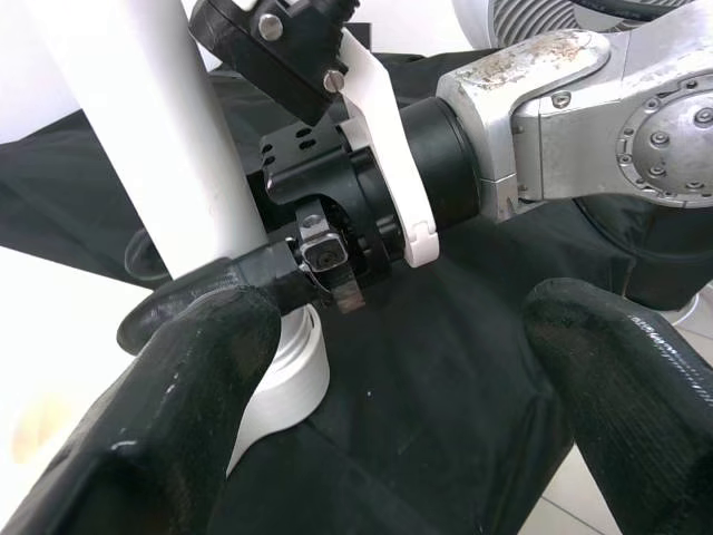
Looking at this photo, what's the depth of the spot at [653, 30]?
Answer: 13.9 cm
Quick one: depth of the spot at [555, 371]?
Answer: 9.0 cm
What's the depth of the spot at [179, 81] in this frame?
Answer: 13.3 cm
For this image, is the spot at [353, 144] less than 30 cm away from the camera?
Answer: Yep
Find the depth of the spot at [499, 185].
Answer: 14.8 cm
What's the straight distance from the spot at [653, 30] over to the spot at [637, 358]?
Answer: 12.1 cm
